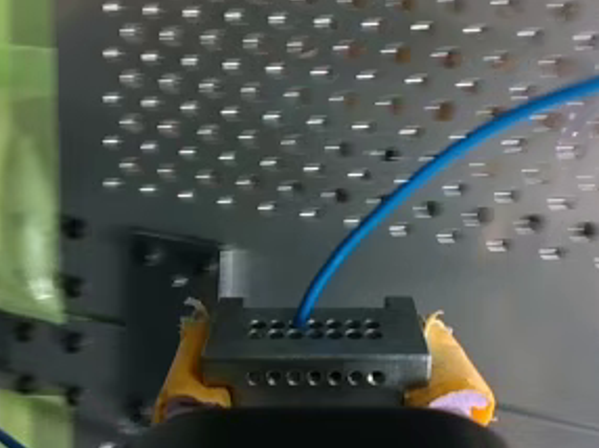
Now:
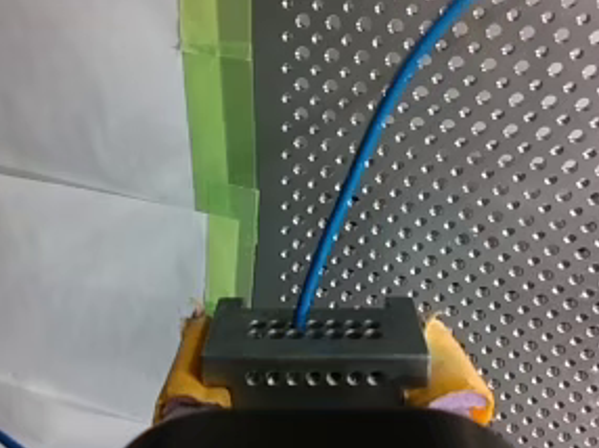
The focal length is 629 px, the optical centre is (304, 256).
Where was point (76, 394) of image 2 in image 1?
out of view
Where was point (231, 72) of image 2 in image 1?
out of view
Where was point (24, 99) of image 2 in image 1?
out of view
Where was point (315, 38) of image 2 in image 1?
out of view
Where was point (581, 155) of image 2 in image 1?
out of view
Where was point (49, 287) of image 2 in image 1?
out of view
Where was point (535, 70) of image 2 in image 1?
out of view
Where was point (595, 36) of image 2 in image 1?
out of view
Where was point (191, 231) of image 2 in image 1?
out of view
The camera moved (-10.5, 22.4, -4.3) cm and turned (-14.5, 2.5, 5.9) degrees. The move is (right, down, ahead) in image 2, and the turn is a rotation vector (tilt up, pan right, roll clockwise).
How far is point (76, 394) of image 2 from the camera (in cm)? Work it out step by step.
Same point in image 1: out of view, so can't triangulate
Estimated depth ~ 61.9 cm
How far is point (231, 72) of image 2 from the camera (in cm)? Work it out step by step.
Same point in image 1: out of view, so can't triangulate
Estimated depth ~ 43.4 cm
